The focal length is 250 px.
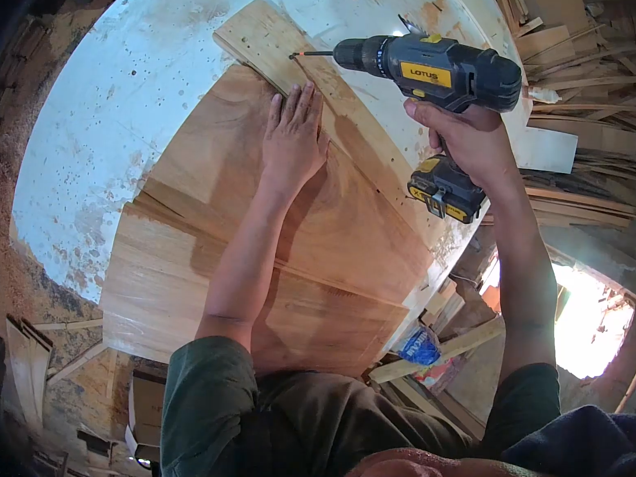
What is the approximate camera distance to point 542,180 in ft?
4.753

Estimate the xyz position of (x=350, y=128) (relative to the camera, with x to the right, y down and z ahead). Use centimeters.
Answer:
(5.7, -20.4, 43.1)

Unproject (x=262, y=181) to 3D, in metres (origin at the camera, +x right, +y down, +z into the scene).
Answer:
(-0.077, -0.078, 0.337)

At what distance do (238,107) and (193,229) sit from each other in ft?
0.638

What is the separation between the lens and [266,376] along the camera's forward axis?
1.736 ft

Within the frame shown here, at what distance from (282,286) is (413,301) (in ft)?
1.788

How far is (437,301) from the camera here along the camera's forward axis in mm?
1792

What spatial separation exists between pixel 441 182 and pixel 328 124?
233 millimetres

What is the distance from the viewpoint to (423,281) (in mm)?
776

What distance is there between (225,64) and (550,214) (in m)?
2.408

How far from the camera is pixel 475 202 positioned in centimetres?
25.0

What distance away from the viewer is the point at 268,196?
0.330m

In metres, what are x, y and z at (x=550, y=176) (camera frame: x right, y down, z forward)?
(2.053, -0.558, 1.467)

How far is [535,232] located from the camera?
7.71 inches

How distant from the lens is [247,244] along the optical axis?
33.7cm

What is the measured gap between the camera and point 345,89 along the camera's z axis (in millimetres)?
399
